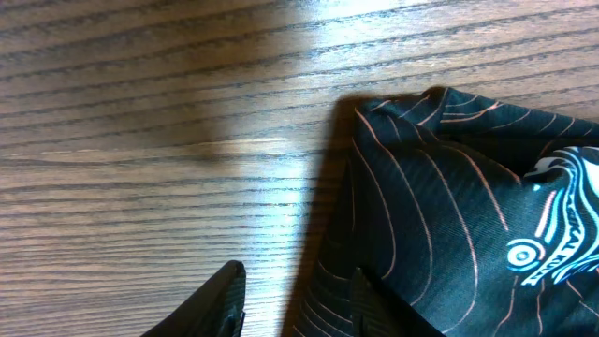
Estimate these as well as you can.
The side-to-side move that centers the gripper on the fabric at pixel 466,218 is 4.8cm right.
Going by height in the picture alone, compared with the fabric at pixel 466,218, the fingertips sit lower.
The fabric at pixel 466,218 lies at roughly 8.5cm from the camera.
